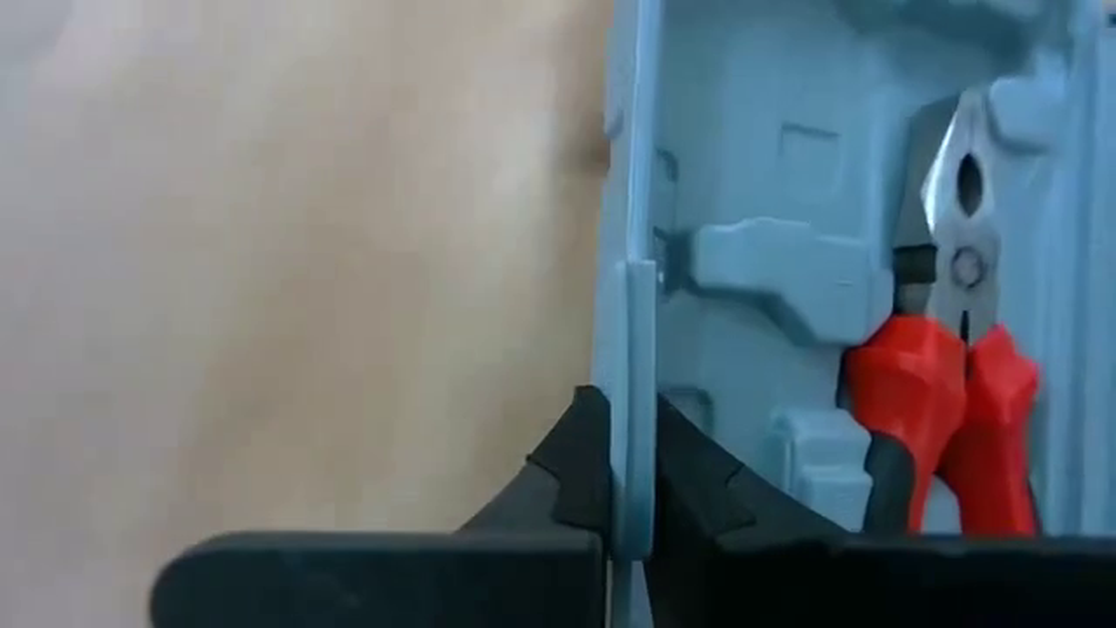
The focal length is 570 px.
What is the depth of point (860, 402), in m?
0.115
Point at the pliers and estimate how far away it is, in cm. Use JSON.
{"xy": [939, 375], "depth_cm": 10.8}
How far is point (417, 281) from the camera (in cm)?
11.4
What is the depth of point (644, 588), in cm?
8.5
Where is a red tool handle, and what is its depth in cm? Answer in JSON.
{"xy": [904, 372], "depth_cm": 11.0}
